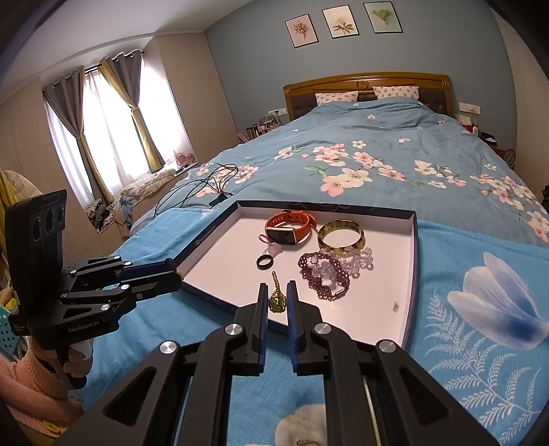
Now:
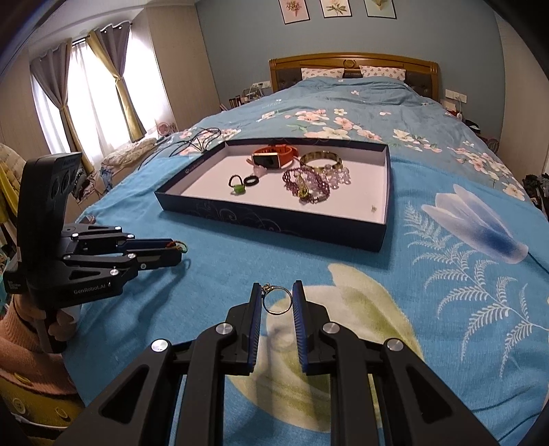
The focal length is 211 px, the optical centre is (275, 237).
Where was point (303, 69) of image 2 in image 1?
[317, 95]
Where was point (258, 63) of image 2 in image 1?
[272, 91]
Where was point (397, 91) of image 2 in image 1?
[412, 111]
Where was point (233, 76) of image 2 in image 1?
[248, 104]
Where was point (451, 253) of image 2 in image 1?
[469, 355]
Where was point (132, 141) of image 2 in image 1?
[151, 171]
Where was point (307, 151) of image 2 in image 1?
[326, 221]
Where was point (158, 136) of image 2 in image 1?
[177, 167]
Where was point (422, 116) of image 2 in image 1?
[441, 139]
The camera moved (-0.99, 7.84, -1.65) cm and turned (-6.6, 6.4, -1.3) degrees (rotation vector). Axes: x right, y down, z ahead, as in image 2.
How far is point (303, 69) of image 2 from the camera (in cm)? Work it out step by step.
Match in image 1: (317, 95)
Lens distortion: too large to triangulate
Depth ≈ 163.7 cm
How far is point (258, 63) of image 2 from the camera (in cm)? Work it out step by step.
Match in image 1: (272, 91)
Lens distortion: too large to triangulate
Depth ≈ 188.3 cm
